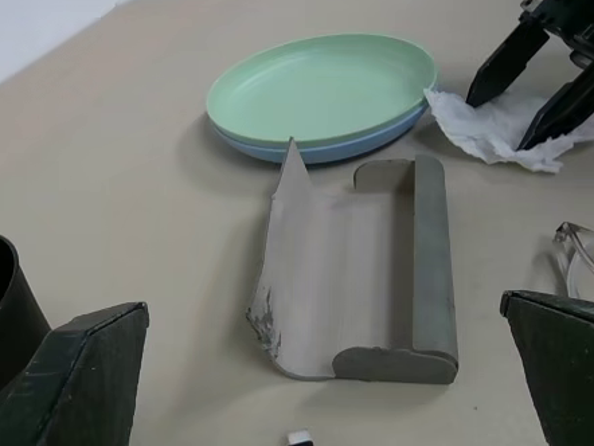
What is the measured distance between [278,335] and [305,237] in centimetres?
7.1

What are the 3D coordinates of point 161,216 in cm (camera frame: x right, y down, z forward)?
(-9.5, -0.4, 36.9)

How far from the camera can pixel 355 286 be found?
28.6 cm

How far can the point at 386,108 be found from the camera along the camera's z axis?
42.4cm

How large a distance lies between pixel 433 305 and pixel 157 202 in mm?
221

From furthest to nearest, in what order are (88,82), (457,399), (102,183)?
1. (88,82)
2. (102,183)
3. (457,399)

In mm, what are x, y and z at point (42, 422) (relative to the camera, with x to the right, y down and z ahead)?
(-30, 23, 59)

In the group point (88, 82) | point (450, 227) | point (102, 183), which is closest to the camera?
point (450, 227)

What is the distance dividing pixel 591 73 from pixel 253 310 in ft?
0.845

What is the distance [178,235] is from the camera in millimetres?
350

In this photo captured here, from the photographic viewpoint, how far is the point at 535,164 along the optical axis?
347 millimetres

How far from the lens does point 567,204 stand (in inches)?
12.42

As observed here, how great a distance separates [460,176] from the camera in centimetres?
35.3

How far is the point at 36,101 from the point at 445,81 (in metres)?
0.426

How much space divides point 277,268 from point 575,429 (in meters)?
0.200

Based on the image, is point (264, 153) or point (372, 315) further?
point (264, 153)

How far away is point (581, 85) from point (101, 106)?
1.381 feet

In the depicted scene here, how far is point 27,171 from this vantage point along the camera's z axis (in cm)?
45.3

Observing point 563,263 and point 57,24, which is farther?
point 57,24

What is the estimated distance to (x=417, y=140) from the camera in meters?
0.392

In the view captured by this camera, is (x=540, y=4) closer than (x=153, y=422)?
No

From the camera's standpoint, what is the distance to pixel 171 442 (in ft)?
0.768

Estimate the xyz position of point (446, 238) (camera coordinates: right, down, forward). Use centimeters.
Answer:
(7.8, 0.8, 27.9)
